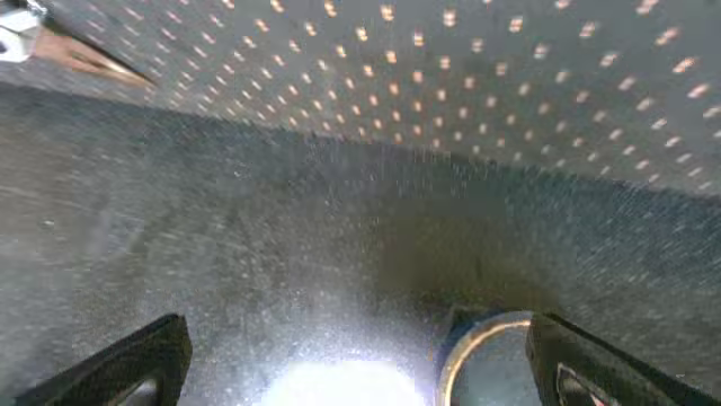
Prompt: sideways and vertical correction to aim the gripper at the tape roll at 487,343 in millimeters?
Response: 76 millimeters right, then 104 millimeters down

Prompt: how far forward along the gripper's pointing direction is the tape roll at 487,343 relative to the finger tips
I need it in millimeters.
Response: 84 millimeters

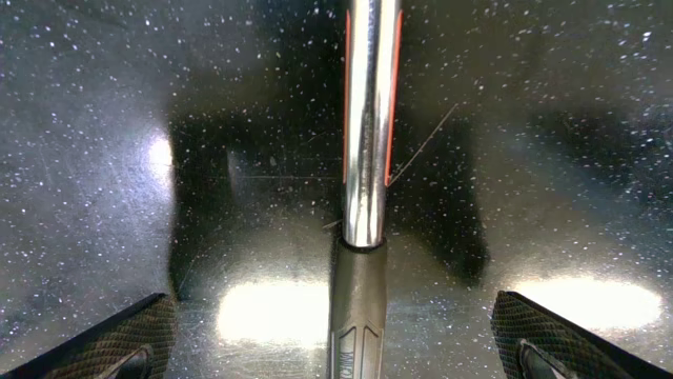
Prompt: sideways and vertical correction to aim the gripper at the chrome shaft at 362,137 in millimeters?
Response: 6 millimeters right, then 47 millimeters up

